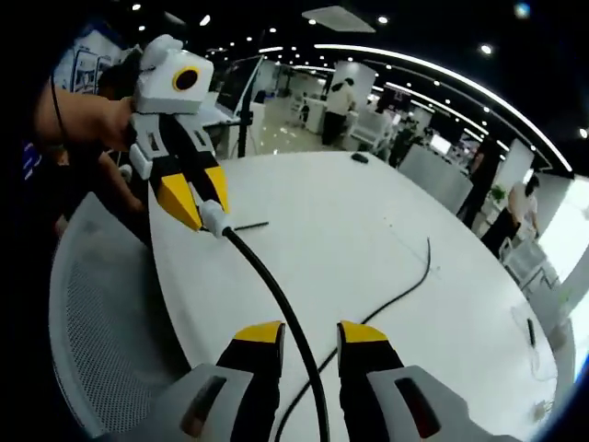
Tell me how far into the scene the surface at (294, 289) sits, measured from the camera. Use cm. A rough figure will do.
33 cm
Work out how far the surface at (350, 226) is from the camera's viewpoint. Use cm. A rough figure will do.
51 cm
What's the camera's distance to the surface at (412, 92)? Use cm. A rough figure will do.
419 cm
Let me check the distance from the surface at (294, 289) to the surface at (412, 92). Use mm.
6711 mm
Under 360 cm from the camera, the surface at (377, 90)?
no
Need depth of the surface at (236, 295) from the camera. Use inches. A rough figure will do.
12 in
